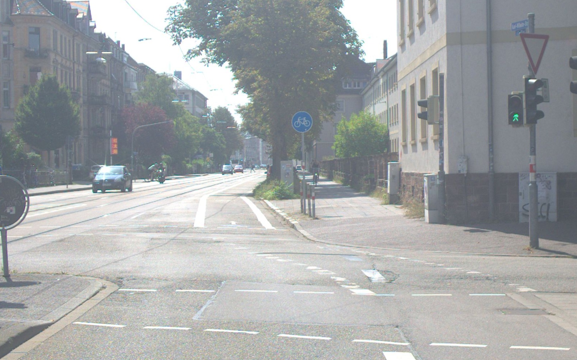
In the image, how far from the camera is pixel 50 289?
1431cm

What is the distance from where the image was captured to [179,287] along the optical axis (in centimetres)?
1513

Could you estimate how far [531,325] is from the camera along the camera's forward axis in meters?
12.1

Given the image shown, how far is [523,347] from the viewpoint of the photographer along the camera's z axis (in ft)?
34.9

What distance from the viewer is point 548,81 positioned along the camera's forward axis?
86.1 feet

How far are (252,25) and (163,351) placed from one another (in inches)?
1862

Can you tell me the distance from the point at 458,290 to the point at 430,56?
17.8 metres

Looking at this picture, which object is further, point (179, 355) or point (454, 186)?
point (454, 186)

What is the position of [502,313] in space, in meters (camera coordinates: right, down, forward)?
(2.28, 1.41, 13.17)

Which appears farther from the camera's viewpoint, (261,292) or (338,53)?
(338,53)

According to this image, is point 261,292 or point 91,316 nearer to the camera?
point 91,316

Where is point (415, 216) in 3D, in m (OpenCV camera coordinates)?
(3.14, 0.90, 30.65)

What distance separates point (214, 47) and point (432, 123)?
37271 millimetres

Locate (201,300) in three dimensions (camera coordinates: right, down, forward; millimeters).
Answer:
(-978, 1343, 13974)

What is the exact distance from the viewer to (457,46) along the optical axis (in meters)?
27.0

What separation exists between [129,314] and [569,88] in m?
15.6

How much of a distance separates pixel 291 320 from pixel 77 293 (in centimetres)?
297

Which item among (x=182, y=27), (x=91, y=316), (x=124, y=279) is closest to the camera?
(x=91, y=316)

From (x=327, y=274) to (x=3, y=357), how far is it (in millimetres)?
7956

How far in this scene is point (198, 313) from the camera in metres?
12.8

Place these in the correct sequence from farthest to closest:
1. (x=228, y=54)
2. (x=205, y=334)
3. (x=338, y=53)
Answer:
(x=228, y=54) > (x=338, y=53) > (x=205, y=334)

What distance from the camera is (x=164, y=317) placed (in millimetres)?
12455

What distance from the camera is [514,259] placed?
1986cm
